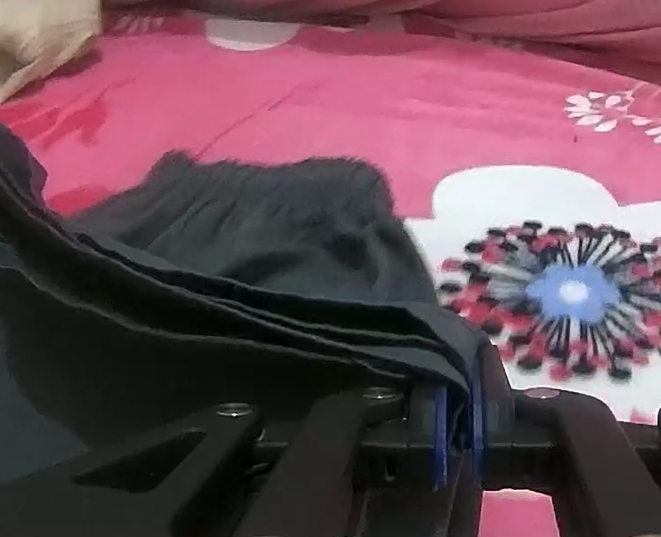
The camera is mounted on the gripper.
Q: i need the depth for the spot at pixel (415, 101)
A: 47.2 cm
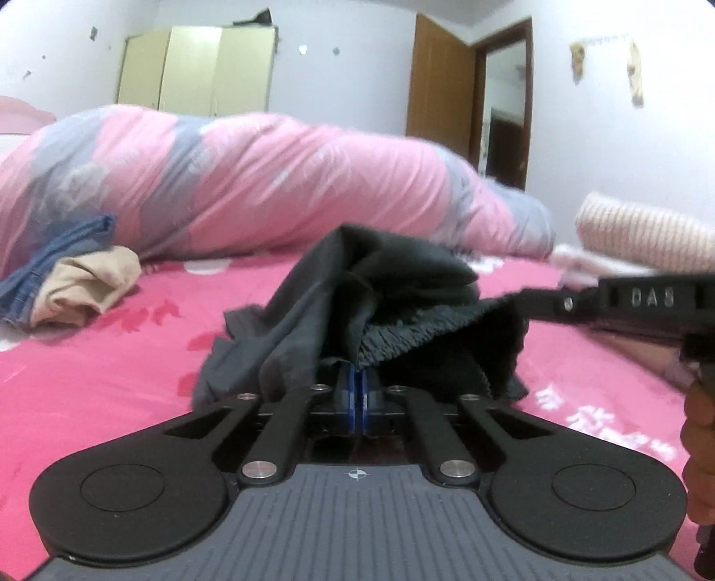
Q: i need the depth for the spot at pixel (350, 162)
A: 60.7 cm
